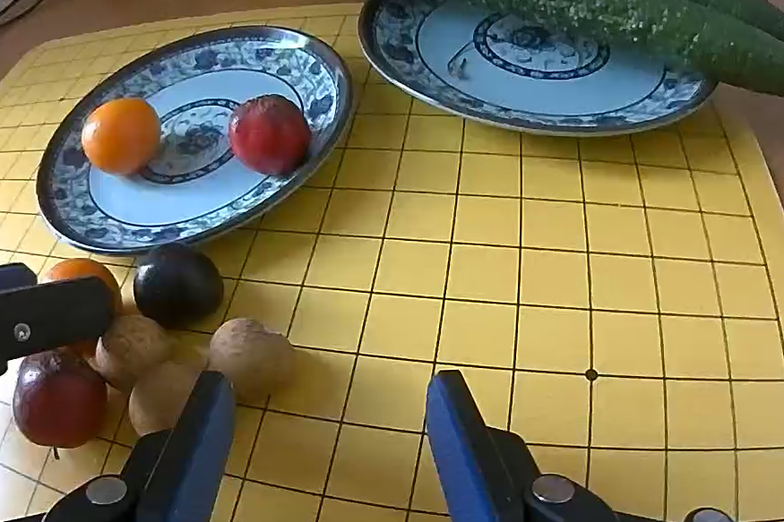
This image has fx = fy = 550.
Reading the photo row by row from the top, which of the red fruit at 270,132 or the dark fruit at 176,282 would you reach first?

the red fruit

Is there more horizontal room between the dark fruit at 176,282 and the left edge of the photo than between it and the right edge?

no

